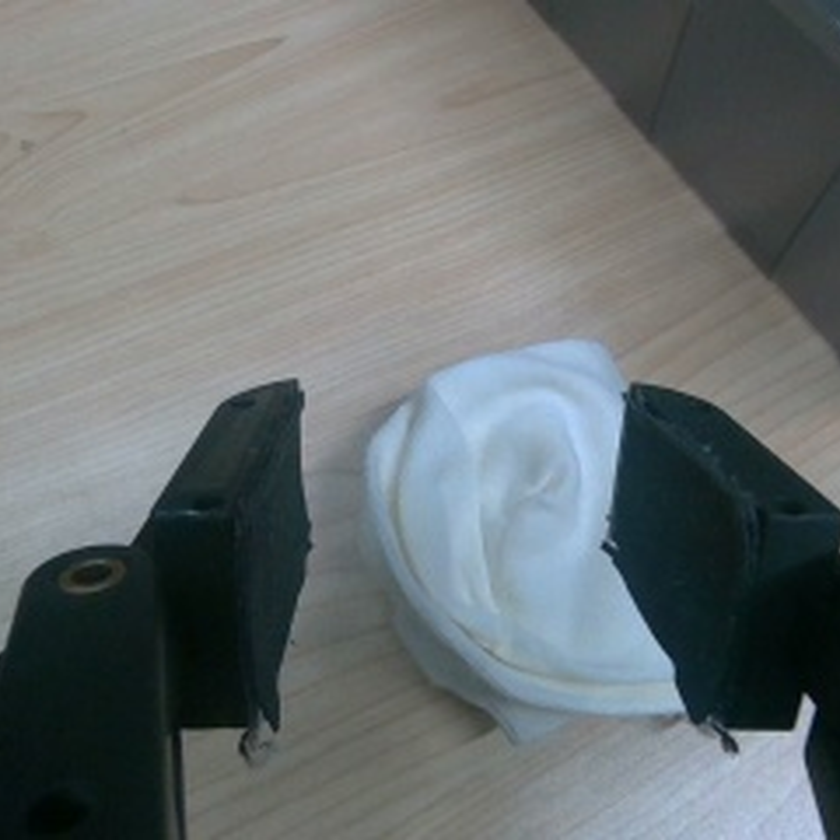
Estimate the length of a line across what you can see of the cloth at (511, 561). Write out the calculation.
Real size ≈ 8.2 cm
Opposite edges: (476, 359), (541, 731)
Apparent size = sqrt((541 - 476)^2 + (731 - 359)^2) = 378 px
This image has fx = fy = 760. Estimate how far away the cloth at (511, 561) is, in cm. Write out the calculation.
Depth = focal length * real size / apparent size = 760 * 8.2 / 378 = 16.5 cm
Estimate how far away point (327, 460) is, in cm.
20.3
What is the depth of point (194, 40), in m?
0.27
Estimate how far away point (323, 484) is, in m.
0.20
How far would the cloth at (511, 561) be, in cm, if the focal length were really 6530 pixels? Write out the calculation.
Depth = focal length * real size / apparent size = 6530 * 8.2 / 378 = 141.7 cm
